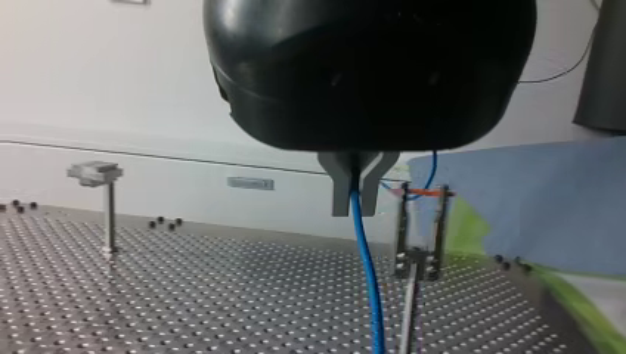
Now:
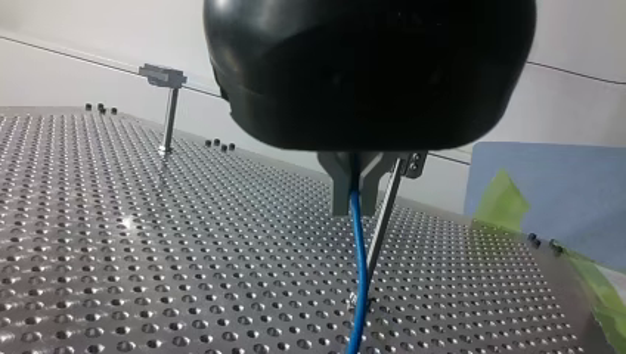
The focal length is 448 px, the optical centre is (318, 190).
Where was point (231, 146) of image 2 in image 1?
[177, 222]
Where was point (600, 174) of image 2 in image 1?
[530, 173]
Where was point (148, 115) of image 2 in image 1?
[63, 188]
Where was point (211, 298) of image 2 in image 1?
out of view
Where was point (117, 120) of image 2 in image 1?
[41, 219]
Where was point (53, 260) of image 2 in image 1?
out of view
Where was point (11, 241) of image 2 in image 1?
out of view
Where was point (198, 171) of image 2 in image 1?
[158, 272]
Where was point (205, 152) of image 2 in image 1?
[155, 239]
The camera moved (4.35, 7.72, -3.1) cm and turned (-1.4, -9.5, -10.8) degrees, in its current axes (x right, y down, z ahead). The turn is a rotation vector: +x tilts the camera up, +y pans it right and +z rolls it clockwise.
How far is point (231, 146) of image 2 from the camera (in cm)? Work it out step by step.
In image 1: (177, 222)
Lens distortion: small
Without the rotation = (177, 222) rotated by (1.4, 9.5, 10.8) degrees = (253, 191)
Disparity in y = 191 - 146 = 45 px
Pixels from centre = 191 - 190 = 1 px
Depth = (focal length · move down - pixels from centre · move ahead) / disparity = (448 · 7.72 - 1 · (-3.1)) / 45 = (3458.56 - (-3.1)) / 45 = 3461.66 / 45 = 76.9 cm
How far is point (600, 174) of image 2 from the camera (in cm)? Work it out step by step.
In image 1: (530, 173)
Lens distortion: small
Without the rotation = (530, 173) rotated by (1.4, 9.5, 10.8) degrees = (630, 211)
Disparity in y = 211 - 174 = 37 px
Pixels from centre = 211 - 190 = 21 px
Depth = (focal length · move down - pixels from centre · move ahead) / disparity = (448 · 7.72 - 21 · (-3.1)) / 37 = (3458.56 - (-65.1)) / 37 = 3523.66 / 37 = 95.2 cm
